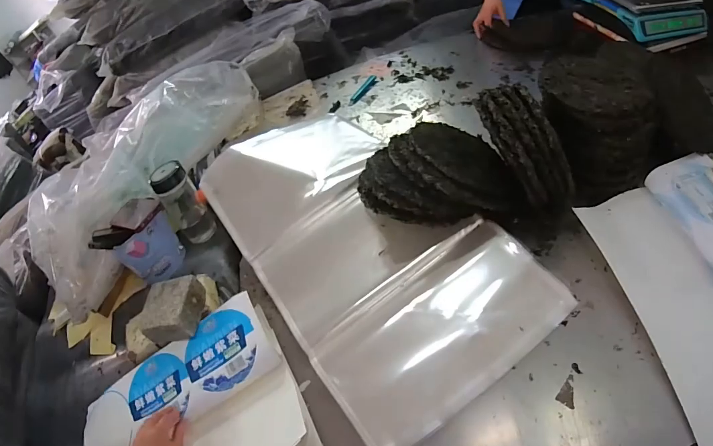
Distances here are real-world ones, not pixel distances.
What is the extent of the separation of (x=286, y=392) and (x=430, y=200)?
35.0 cm

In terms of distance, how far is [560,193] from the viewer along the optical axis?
584mm

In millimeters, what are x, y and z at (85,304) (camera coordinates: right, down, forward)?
(-535, 142, 672)

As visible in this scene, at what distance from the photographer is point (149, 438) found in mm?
466

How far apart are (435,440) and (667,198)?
1.806 feet

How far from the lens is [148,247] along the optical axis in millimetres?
720

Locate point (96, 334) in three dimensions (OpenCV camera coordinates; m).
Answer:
(-0.573, 0.225, 0.751)

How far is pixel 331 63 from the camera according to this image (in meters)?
1.36

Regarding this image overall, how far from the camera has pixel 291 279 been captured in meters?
0.69

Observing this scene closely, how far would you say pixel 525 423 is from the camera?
453 mm

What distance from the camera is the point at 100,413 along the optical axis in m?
0.56

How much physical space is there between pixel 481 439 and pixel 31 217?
97.0cm

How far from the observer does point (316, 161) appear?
800mm

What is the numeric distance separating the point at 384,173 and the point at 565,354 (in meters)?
0.38

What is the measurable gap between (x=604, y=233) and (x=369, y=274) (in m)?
0.39

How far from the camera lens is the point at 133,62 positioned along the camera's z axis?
5.329 feet

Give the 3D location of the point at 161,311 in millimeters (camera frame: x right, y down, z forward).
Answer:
(-320, 136, 610)
